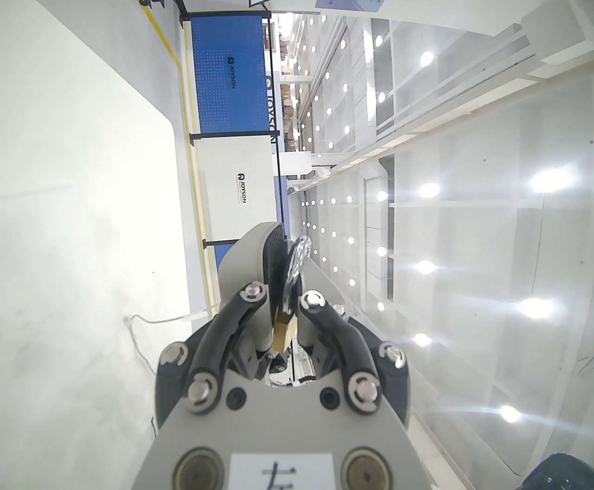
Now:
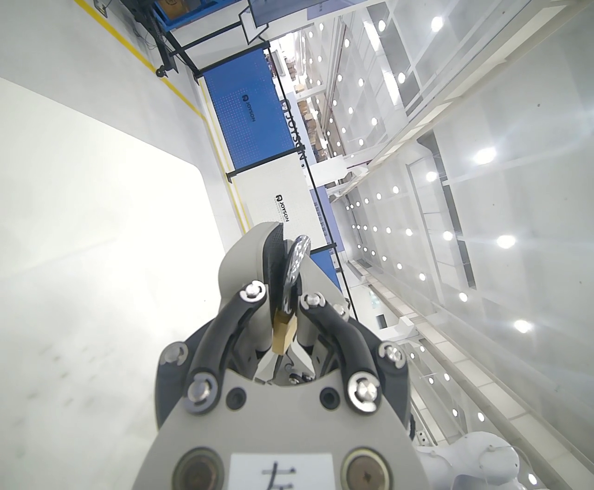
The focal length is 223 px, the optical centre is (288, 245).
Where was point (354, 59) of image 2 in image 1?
[345, 62]
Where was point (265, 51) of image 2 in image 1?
[264, 20]
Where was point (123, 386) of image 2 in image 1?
[63, 347]
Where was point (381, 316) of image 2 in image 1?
hidden
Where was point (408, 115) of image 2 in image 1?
[377, 134]
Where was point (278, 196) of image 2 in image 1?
[241, 175]
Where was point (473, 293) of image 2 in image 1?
[389, 304]
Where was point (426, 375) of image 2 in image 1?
hidden
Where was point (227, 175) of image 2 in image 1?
[190, 136]
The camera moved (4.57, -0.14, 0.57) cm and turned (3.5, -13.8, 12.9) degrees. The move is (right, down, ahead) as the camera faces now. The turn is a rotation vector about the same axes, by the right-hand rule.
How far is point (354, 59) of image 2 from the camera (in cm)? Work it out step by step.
Same point in image 1: (345, 62)
Lens distortion: too large to triangulate
Depth by eye ≈ 466.0 cm
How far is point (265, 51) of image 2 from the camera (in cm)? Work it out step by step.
Same point in image 1: (264, 20)
Lens distortion: too large to triangulate
Depth by eye ≈ 281.6 cm
